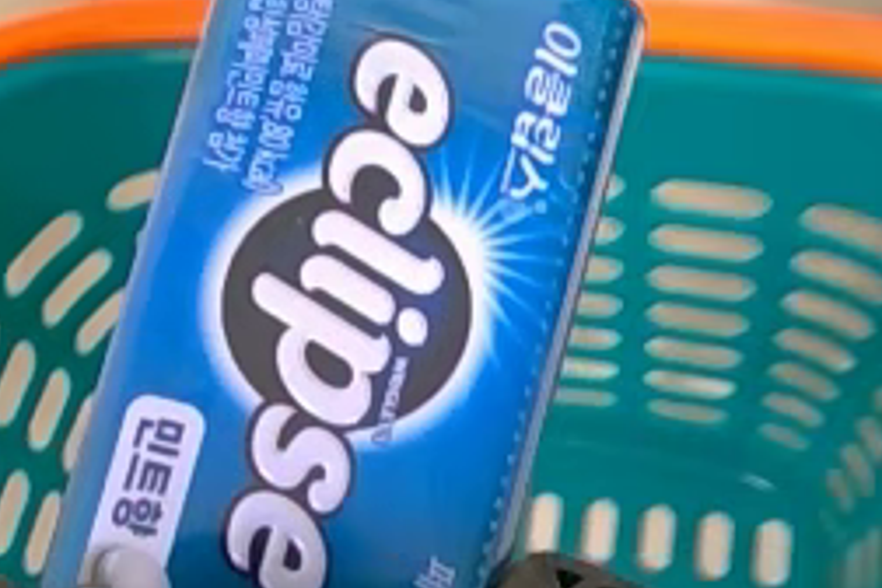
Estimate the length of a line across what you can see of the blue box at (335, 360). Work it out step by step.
True size: about 3.7 cm
Endpoints: (125, 308), (539, 411)
Size in the image = sqrt((539 - 125)^2 + (411 - 308)^2) = 427 px
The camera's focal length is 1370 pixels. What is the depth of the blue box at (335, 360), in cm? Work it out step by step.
Distance from the camera = focal length * true size / size in the image = 1370 * 3.7 / 427 = 11.9 cm
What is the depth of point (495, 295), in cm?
11.8
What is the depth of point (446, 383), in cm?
11.7
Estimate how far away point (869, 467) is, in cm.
36.7
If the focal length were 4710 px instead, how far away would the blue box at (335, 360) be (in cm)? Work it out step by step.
Distance from the camera = focal length * true size / size in the image = 4710 * 3.7 / 427 = 40.8 cm
